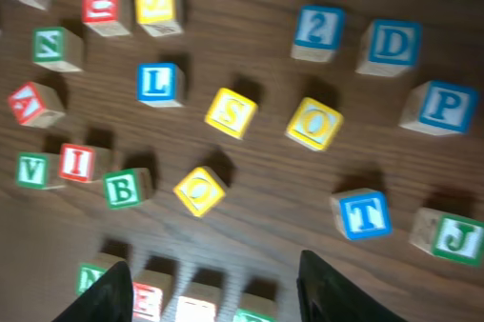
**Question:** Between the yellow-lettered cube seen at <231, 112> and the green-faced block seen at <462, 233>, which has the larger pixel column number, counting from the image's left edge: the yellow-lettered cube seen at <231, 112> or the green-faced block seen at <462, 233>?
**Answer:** the green-faced block

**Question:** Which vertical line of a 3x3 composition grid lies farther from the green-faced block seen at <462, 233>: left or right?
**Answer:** left

